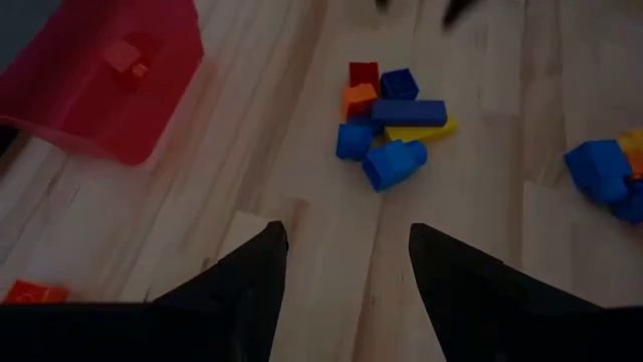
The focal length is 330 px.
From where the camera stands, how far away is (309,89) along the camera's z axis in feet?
1.227

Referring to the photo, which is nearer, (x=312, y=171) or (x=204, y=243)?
(x=204, y=243)

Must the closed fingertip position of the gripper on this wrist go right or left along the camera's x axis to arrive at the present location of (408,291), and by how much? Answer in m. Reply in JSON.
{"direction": "right", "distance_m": 0.066}

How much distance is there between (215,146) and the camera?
34.3 centimetres

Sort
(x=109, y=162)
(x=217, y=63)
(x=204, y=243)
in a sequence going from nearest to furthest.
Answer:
(x=204, y=243) → (x=109, y=162) → (x=217, y=63)

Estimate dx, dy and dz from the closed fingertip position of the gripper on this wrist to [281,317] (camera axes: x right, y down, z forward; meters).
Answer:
(-0.046, 0.095, 0.170)

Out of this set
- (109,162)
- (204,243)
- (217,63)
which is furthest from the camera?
(217,63)

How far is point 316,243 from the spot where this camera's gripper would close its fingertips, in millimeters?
200

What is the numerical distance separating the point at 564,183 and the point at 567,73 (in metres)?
0.154

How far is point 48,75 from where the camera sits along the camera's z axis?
0.328 m

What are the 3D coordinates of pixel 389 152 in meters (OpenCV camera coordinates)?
(0.062, -0.030, 0.311)

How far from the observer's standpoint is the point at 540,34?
0.419 m

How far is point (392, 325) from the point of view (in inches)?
11.00

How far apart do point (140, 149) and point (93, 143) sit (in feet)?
0.159

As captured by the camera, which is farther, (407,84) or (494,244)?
(407,84)

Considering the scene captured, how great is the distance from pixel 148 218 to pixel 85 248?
2.34 inches

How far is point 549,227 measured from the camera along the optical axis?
31.8 centimetres

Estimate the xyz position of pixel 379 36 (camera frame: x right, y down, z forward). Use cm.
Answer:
(7.0, -18.6, 40.9)

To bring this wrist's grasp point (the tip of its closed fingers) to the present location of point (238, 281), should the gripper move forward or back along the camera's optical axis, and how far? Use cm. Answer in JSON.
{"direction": "back", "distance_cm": 4.4}

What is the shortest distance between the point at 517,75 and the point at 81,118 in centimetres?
50.4

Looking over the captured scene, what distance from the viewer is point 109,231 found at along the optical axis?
11.97 inches

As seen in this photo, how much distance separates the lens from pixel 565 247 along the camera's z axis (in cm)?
31.0

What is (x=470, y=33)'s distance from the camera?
41.5 cm

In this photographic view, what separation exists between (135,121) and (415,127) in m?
0.271

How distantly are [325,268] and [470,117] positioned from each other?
235mm

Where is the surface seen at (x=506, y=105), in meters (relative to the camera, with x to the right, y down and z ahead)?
(0.212, -0.092, 0.374)

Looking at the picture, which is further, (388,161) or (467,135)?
(467,135)
